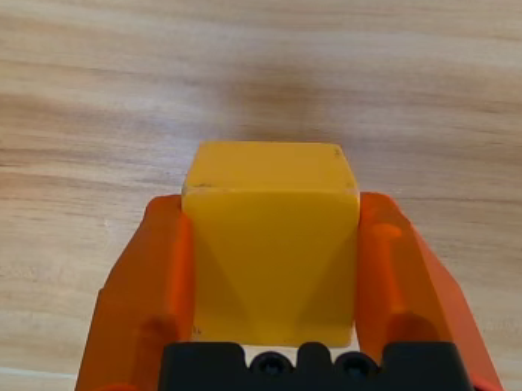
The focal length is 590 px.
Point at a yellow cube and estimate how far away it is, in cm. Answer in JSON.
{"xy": [271, 208], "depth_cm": 13.2}
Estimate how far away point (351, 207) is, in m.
0.131
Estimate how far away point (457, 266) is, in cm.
24.6
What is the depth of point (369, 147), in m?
0.233
